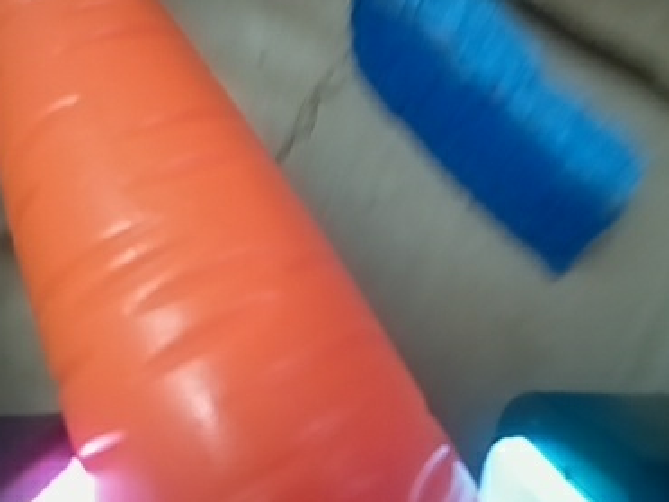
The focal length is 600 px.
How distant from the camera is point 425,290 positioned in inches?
5.50

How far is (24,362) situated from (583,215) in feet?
0.409

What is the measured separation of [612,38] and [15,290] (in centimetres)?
14.9

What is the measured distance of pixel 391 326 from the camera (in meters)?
0.139

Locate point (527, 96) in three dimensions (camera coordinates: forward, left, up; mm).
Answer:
(119, -38, 30)

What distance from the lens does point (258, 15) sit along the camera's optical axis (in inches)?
5.67

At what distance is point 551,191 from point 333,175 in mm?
48

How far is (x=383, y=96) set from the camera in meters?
0.139

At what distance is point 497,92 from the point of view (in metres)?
0.119

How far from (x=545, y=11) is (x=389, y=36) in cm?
4.2

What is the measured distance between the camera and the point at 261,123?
0.468 ft

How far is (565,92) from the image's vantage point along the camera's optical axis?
12.0cm

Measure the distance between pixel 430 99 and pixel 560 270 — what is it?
0.159 ft

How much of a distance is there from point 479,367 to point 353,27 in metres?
0.082

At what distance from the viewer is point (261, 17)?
14.4 cm

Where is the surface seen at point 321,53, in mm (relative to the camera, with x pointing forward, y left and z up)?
(144, 3, 48)

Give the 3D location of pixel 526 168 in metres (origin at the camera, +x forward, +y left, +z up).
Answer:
(0.124, -0.039, 0.017)

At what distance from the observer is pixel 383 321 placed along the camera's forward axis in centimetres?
13.9
